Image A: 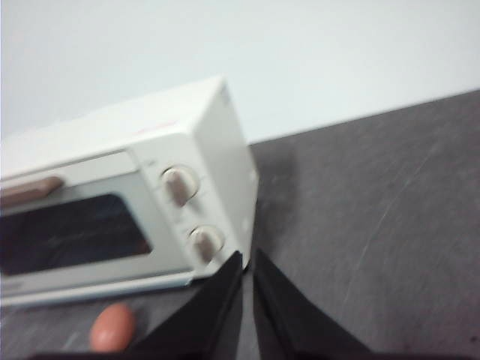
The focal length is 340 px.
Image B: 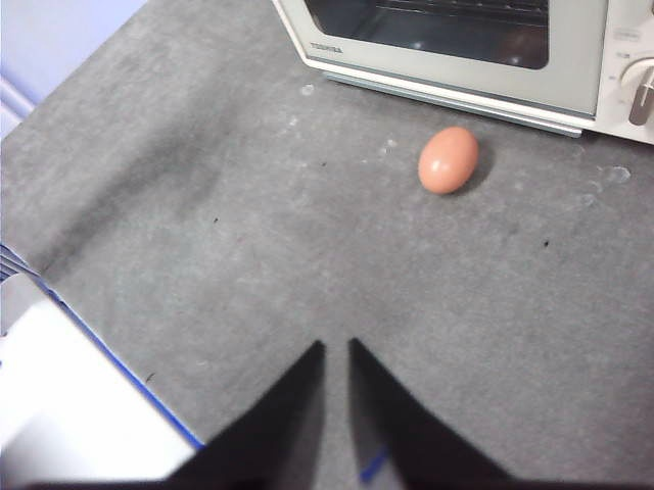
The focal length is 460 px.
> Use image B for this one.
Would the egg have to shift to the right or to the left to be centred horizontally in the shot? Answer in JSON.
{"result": "left"}
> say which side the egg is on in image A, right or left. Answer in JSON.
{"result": "left"}
